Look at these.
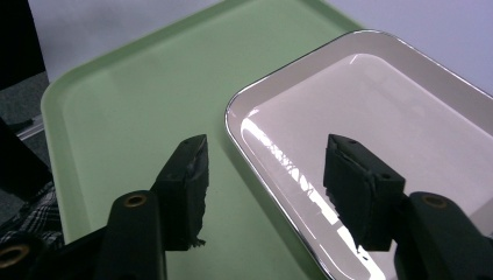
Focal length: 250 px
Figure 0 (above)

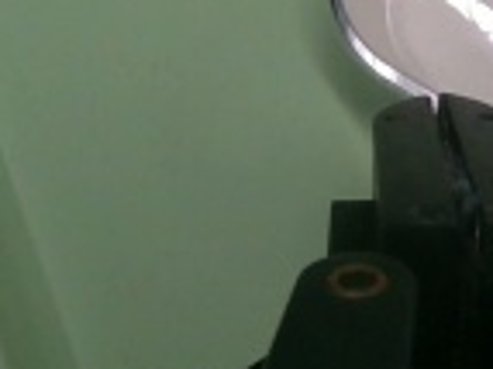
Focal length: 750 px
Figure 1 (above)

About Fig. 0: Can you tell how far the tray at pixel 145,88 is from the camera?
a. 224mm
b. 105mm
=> a
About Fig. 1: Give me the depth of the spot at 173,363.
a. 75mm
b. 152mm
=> b
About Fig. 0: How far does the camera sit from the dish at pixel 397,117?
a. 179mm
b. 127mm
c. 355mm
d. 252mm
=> a
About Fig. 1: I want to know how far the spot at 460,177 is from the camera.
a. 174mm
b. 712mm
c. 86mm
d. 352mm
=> c
